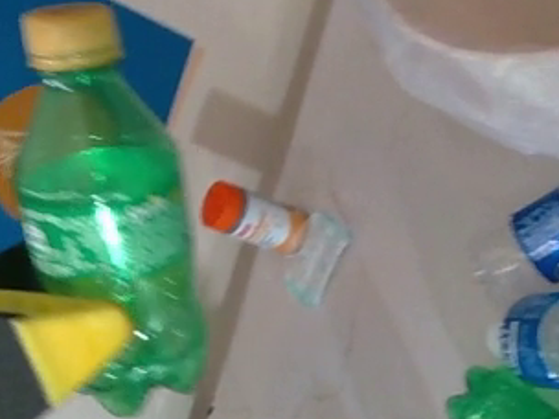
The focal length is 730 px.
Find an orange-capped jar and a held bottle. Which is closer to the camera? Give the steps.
Orange-capped jar: pixel (262, 219), depth ~ 75.1 cm
Held bottle: pixel (105, 232), depth ~ 25.1 cm
Compare the depths: 25.1 < 75.1
Answer: held bottle
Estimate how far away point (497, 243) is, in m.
0.506
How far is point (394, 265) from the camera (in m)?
0.668
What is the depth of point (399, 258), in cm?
66.6
